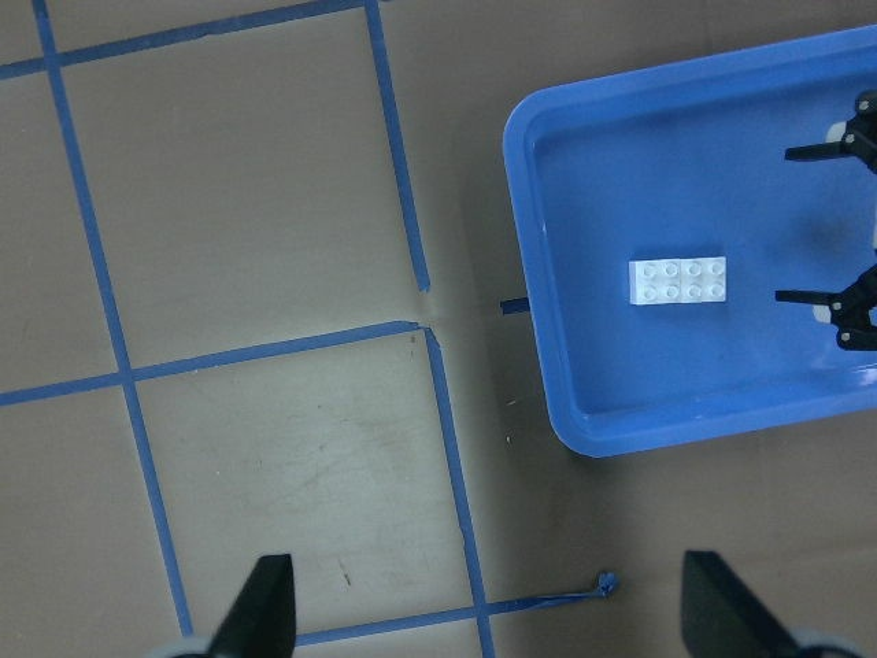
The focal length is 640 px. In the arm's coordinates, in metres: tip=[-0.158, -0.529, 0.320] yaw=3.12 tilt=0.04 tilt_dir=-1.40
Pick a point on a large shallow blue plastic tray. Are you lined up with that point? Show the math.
Large shallow blue plastic tray: pixel (652, 163)
Where the gripper would land: (464, 372)
Error right in the picture ≈ 0.141 m
Error up in the picture ≈ 0.154 m
Picture right, in the arm's axes = (cos(yaw), sin(yaw)) = (cos(3.12), sin(3.12)) = (-1.000, 0.022)
Picture up, in the arm's axes = (-sin(yaw), cos(yaw)) = (-0.022, -1.000)
Move = error right × picture right + error up × picture up = 0.141 × (-1.000, 0.022) + 0.154 × (-0.022, -1.000) = (-0.144, -0.151) m
Target = tip + move = (-0.158, -0.529) + (-0.144, -0.151) = (-0.302, -0.680) m
Length of the move = √((-0.144)² + (-0.151)²) = 0.209 m
Lined up (within 0.02 m)? 0.209 ≥ 0.02, so no
